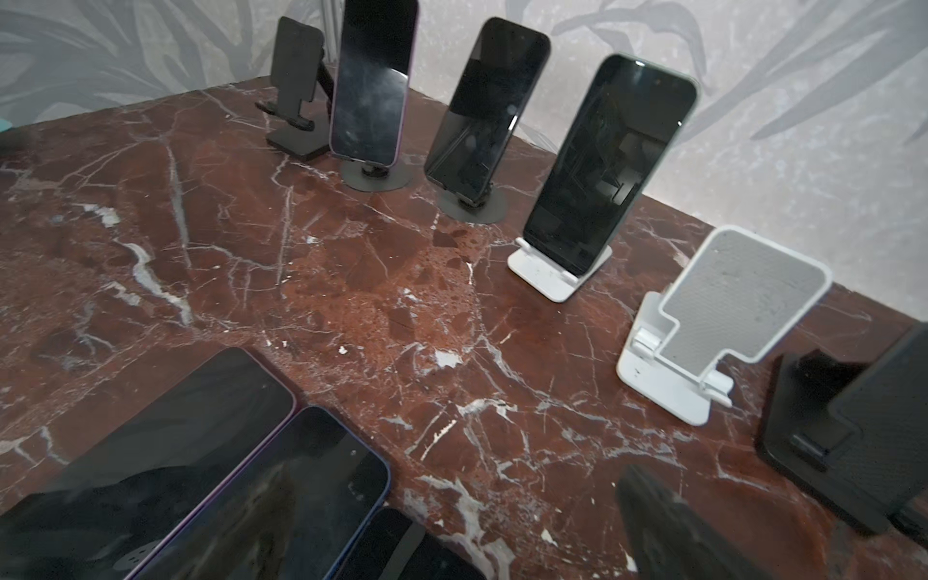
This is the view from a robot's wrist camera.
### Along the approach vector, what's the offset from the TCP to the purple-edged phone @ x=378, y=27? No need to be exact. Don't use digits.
thirty-two centimetres

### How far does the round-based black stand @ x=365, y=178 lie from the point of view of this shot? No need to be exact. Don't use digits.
thirty-nine centimetres

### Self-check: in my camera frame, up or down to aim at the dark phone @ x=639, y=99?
up

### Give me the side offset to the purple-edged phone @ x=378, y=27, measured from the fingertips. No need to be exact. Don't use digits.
left by seven centimetres

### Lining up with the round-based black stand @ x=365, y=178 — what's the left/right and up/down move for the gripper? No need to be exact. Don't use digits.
left by eleven centimetres and up by three centimetres

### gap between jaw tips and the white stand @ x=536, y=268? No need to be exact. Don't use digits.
twenty-four centimetres

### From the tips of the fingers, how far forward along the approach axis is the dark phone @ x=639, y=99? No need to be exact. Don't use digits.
twenty centimetres

